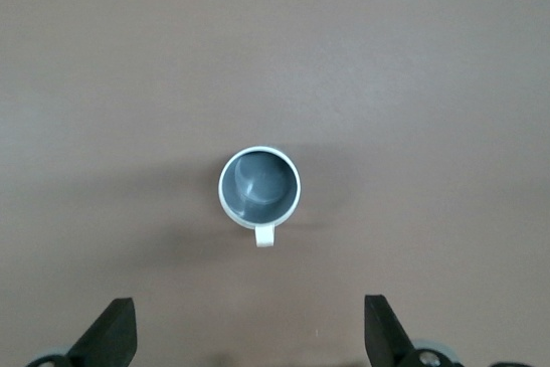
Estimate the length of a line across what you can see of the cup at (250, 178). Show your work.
Actual size ≈ 9.3 cm
Edges: (231, 158), (288, 217)
Size in pixels = √((288 - 231)² + (217 - 158)²) = 82 px
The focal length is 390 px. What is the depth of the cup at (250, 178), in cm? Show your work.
Distance from the camera = focal length × actual size / size in pixels = 390 × 9.3 / 82 = 44.2 cm
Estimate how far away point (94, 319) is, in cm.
50.5
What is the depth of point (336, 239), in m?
0.48
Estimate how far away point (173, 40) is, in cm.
46.1
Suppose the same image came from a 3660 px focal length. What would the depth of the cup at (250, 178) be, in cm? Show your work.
Distance from the camera = focal length × actual size / size in pixels = 3660 × 9.3 / 82 = 415.1 cm
